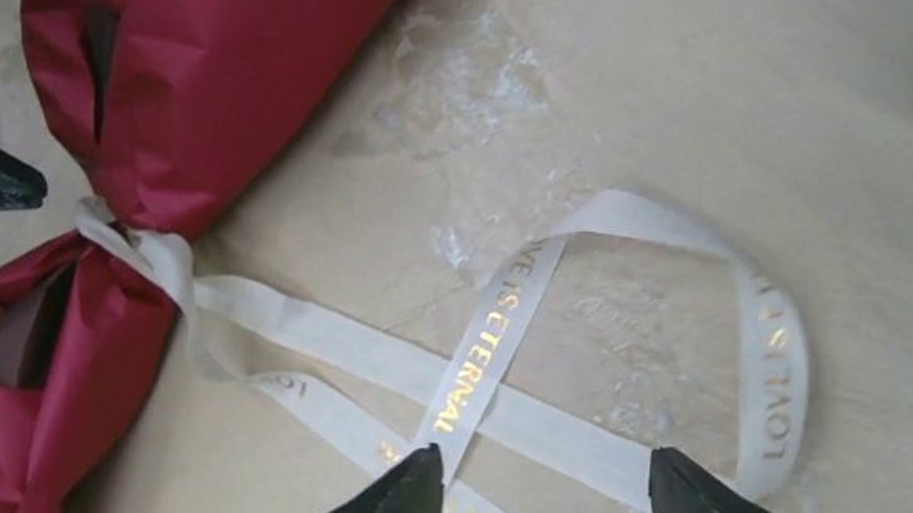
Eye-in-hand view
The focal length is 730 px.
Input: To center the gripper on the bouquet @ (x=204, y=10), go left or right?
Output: left
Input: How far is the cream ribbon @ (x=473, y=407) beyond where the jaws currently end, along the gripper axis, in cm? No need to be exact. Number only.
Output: 12
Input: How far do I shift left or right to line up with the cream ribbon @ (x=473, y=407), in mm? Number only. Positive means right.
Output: -34
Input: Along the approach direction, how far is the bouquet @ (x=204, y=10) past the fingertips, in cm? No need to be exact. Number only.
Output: 22
